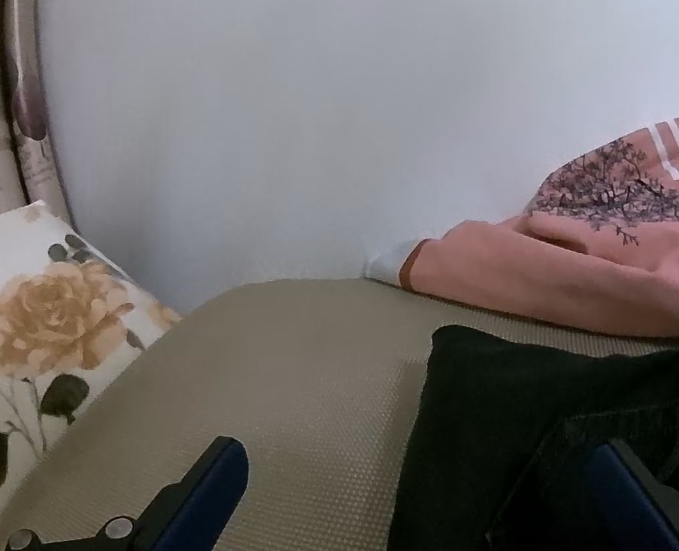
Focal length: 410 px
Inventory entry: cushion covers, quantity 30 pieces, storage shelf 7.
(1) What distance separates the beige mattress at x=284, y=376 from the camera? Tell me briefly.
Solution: I'd say 28.0 cm.
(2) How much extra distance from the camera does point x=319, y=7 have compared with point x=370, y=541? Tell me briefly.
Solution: Point x=319, y=7 sits 24.8 cm further back.
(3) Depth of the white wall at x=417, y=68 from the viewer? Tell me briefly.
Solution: That's 39.0 cm.
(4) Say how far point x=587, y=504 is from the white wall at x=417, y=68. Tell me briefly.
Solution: Close to 41.4 cm.
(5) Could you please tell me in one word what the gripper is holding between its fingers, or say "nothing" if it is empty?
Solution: Nothing
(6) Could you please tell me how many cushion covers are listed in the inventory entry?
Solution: 30 pieces
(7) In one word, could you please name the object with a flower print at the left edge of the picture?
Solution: Pillow
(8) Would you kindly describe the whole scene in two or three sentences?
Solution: A beige, textured padded surface stands in front of a plain pale wall, with a floral cushion on the left and a pink printed cloth draped on the right. A piece of dark fabric lies on the lower right. Two dark gripper fingers reach in from the bottom of the picture.
